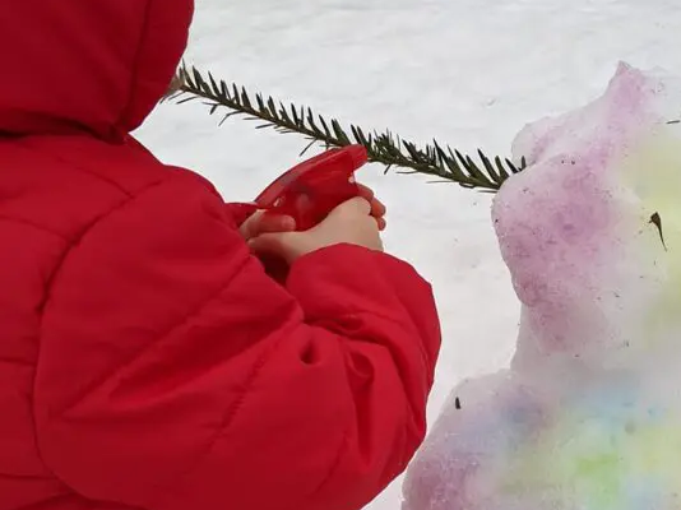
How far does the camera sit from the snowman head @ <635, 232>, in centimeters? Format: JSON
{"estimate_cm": 123.6}
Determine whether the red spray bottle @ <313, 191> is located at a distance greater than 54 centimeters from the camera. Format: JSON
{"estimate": true}
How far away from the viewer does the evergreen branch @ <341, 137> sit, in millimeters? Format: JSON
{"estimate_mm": 1271}
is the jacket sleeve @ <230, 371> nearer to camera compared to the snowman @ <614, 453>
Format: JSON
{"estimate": true}
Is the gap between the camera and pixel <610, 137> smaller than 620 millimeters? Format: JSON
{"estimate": false}
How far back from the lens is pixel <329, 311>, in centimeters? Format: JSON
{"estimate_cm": 116.5}
